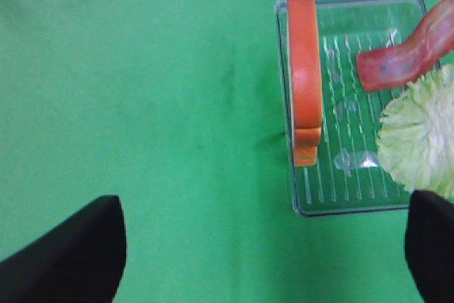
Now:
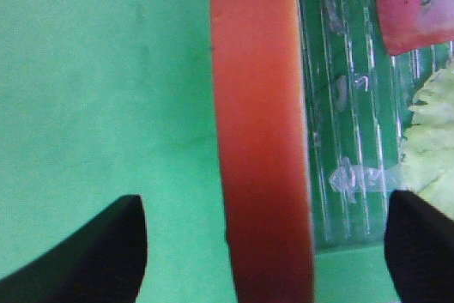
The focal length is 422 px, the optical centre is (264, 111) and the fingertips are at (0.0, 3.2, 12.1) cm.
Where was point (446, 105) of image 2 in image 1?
[399, 116]
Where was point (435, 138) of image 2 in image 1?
[395, 136]
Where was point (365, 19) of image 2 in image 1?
[351, 75]
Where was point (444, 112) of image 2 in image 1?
[398, 120]
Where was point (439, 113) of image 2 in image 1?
[396, 121]
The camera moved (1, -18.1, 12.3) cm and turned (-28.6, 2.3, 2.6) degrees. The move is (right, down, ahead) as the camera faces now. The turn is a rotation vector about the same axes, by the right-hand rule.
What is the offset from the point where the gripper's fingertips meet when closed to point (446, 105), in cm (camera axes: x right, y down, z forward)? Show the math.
Same point in image 1: (399, 116)
Lens distortion: small
Without the rotation = (399, 116) rotated by (28.6, -2.3, -2.6) degrees = (392, -118)
Parallax in y = -118 - 105 = -223 px
Pixels from centre = -118 - 111 = -229 px
Depth = (focal length × move down - pixels from centre × move ahead) / parallax = (422 × (-18.1) - (-229) × 12.3) / (-223) = (-7638.2 - (-2816.7)) / (-223) = -4821.5 / (-223) = 21.6 cm
Right of the camera = (x - centre x) × depth / focal length = (446 - 264) × 21.6 / 422 = 9.3 cm
Down from the camera = (y - centre y) × depth / focal length = (105 - 111) × 21.6 / 422 = -0.3 cm
Offset = (right, down, depth) - fingertips = (9.3, -0.3, 21.6) - (0.0, 3.2, 12.1) = (9.3, -3.5, 9.5) cm
Would closing now pinch that exact spot? no
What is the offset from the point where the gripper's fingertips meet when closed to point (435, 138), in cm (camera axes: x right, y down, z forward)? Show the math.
Same point in image 1: (395, 136)
Lens distortion: small
Without the rotation = (395, 136) rotated by (28.6, -2.3, -2.6) degrees = (385, -93)
Parallax in y = -93 - 138 = -231 px
Pixels from centre = -93 - 111 = -204 px
Depth = (focal length × move down - pixels from centre × move ahead) / parallax = (422 × (-18.1) - (-204) × 12.3) / (-231) = (-7638.2 - (-2509.2)) / (-231) = -5129 / (-231) = 22.2 cm
Right of the camera = (x - centre x) × depth / focal length = (435 - 264) × 22.2 / 422 = 9.0 cm
Down from the camera = (y - centre y) × depth / focal length = (138 - 111) × 22.2 / 422 = 1.4 cm
Offset = (right, down, depth) - fingertips = (9.0, 1.4, 22.2) - (0.0, 3.2, 12.1) = (9.0, -1.8, 10.1) cm
Would closing now pinch that exact spot? no
